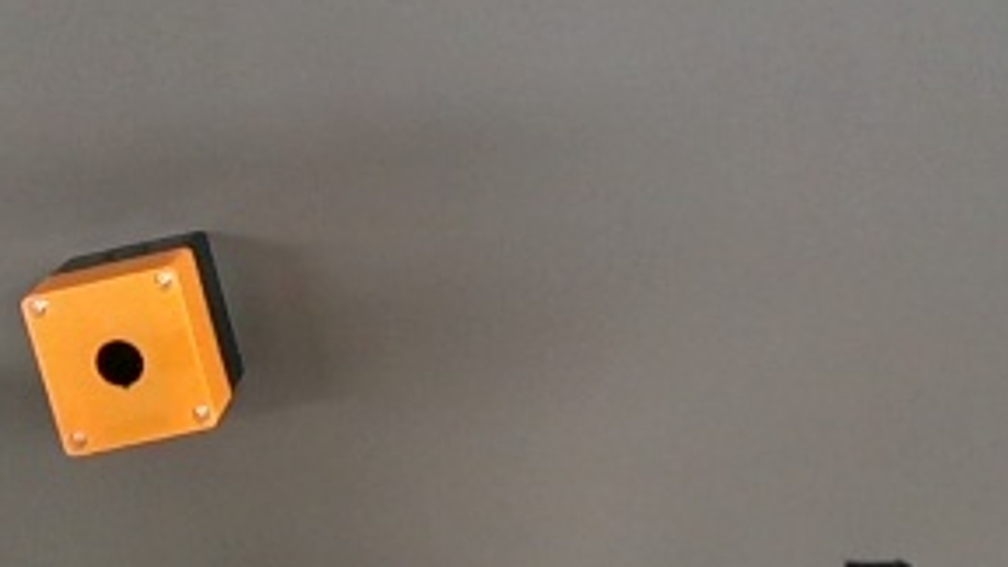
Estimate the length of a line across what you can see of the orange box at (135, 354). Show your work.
True size ≈ 8.7 cm
Endpoints: (109, 253), (158, 439)
Apparent size = √((158 − 109)² + (439 − 253)²) = 192 px
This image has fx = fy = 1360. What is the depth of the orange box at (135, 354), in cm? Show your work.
Distance = focal length × true size / apparent size = 1360 × 8.7 / 192 = 61.6 cm
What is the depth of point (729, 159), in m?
0.65
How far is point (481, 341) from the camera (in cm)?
66.9
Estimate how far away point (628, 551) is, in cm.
68.8
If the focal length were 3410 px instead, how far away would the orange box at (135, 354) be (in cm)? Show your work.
Distance = focal length × true size / apparent size = 3410 × 8.7 / 192 = 154.5 cm
